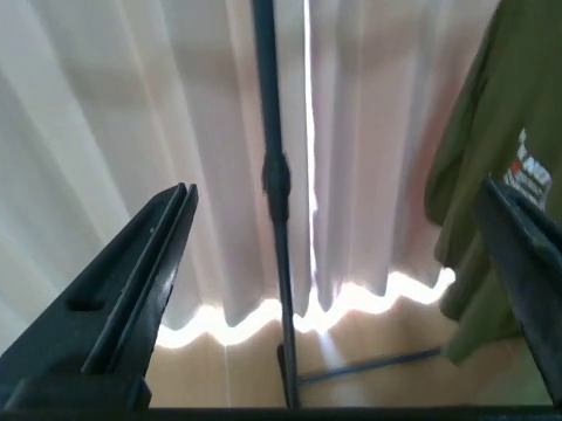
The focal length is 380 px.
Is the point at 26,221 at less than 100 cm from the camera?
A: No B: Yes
B
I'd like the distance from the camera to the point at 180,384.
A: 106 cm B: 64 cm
A
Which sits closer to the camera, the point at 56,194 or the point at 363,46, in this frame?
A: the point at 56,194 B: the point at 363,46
B
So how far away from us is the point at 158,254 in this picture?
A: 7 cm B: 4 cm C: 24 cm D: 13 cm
D
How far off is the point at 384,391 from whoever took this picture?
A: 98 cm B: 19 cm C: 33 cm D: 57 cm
A
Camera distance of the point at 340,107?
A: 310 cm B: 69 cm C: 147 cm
B
